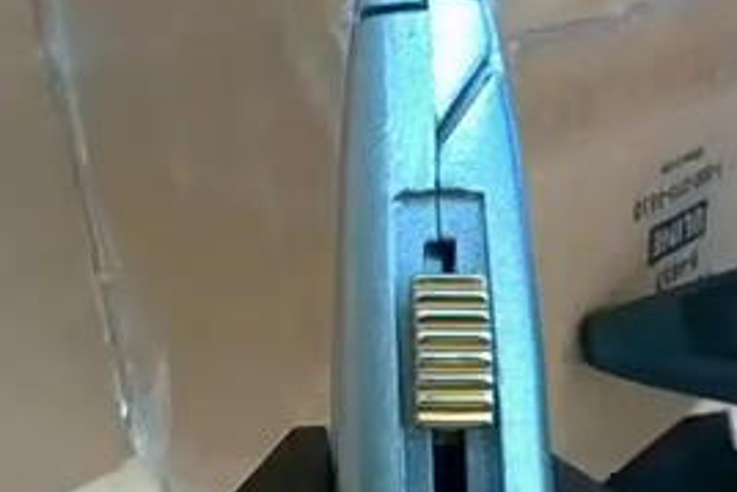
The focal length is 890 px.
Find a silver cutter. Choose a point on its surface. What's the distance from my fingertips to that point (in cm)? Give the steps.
Where the fingertips would meet: at (393, 471), depth ≈ 11.0 cm
Silver cutter: at (433, 309), depth ≈ 7.9 cm
Forward = object depth − fingertip depth = 7.9 − 11.0 = -3.1 cm
Right of the fingertips ≈ 0.1 cm
Down from the fingertips ≈ -2.0 cm
Straight-line distance = √(forward² + right² + down²) = √((-3.1)² + 0.1² + (-2.0)²) = 3.7 cm
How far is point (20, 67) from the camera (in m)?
0.19
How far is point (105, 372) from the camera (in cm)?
22.4
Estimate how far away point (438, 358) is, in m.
0.08
